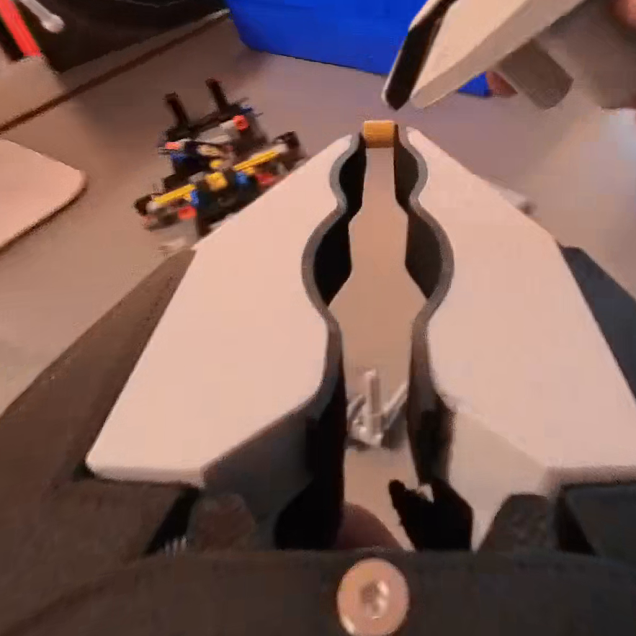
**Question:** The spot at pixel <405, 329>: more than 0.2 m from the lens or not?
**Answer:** Yes

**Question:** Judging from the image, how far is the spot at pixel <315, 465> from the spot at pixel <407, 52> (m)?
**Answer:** About 0.120 m

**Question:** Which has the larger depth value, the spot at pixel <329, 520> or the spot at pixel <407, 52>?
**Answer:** The spot at pixel <329, 520>

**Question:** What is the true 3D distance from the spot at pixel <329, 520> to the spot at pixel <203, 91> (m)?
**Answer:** About 0.380 m

